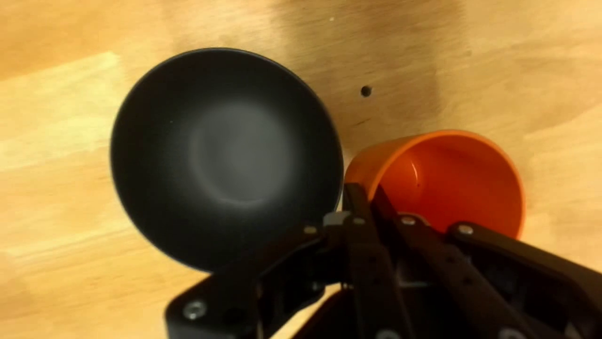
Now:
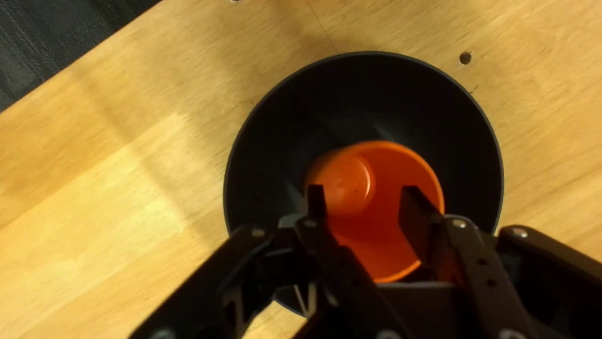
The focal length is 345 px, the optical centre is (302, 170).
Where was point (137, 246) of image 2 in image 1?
[52, 149]
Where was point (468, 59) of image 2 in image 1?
[368, 93]
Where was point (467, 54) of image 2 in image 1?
[368, 89]
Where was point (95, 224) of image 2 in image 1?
[23, 120]
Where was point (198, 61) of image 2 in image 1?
[141, 15]
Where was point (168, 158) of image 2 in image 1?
[95, 87]
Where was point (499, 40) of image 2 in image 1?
[399, 86]
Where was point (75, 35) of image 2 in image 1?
out of view
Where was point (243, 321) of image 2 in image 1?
on the gripper
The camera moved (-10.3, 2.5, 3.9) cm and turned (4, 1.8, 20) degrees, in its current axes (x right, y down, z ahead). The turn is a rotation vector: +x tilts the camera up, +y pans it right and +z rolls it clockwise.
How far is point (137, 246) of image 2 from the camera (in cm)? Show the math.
Match in image 1: (52, 149)
Lens distortion: small
Corrected for the turn = (52, 149) rotated by (-4, -1.8, -20) degrees = (46, 264)
Parallax in x = 46 − 137 = -91 px
Pixels from centre = 46 − 302 = -256 px
Depth = (focal length × move right − pixels from centre × move ahead) ÷ parallax = (345 × (-10.3) − (-256) × 3.9) ÷ (-91) = (-3553.5 − (-998.4)) ÷ (-91) = -2555.1 ÷ (-91) = 28.1 cm
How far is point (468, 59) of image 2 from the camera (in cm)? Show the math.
Match in image 1: (368, 93)
Lens distortion: small
Corrected for the turn = (368, 93) rotated by (-4, -1.8, -20) degrees = (331, 102)
Parallax in x = 331 − 468 = -137 px
Pixels from centre = 331 − 302 = 29 px
Depth = (focal length × move right − pixels from centre × move ahead) ÷ parallax = (345 × (-10.3) − 29 × 3.9) ÷ (-137) = (-3553.5 − 113.1) ÷ (-137) = -3666.6 ÷ (-137) = 26.8 cm
